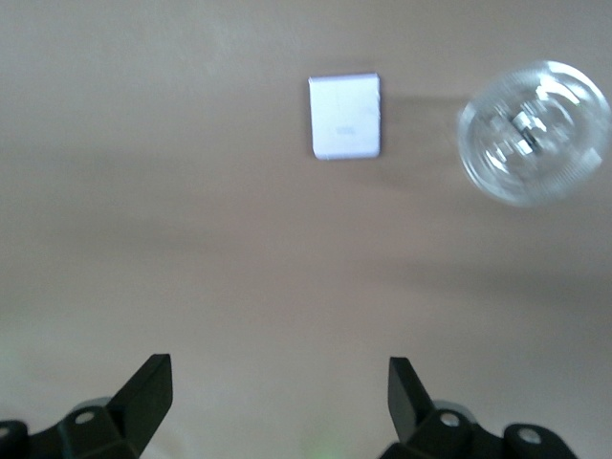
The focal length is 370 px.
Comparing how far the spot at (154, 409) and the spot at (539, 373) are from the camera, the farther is the spot at (539, 373).
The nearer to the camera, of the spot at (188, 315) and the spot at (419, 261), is the spot at (419, 261).
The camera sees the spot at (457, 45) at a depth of 14.9 in.
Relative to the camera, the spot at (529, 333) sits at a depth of 18.4 in.
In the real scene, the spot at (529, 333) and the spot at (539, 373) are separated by 2.5 in, point to point.
